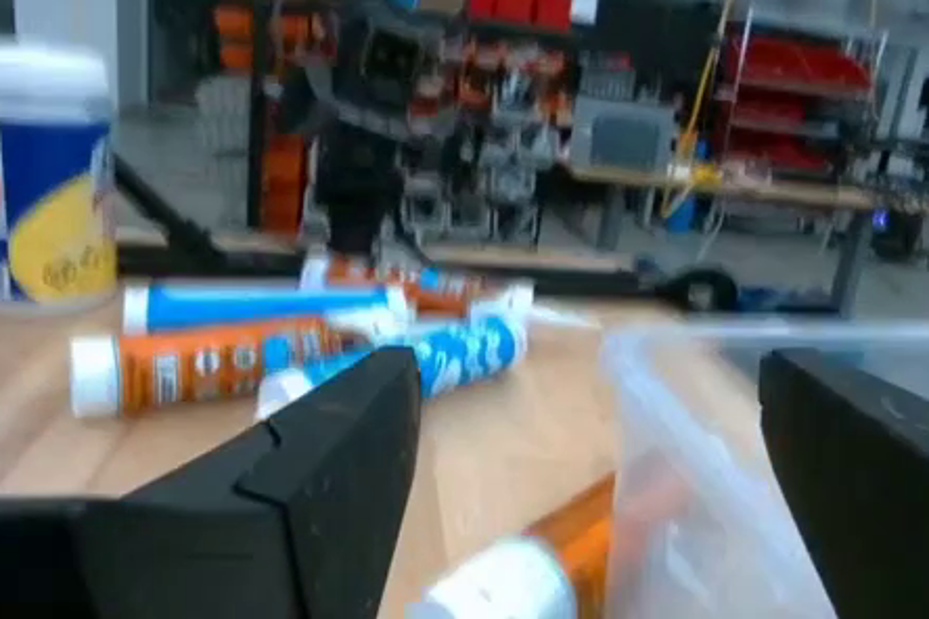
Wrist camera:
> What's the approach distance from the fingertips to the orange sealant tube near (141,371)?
27.8 cm
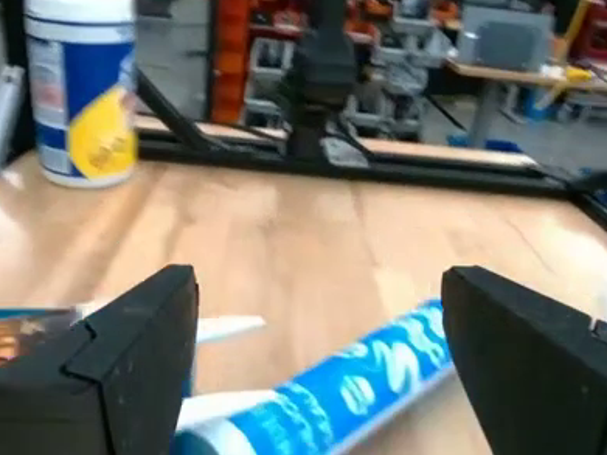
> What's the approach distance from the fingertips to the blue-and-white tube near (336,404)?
11.0 cm
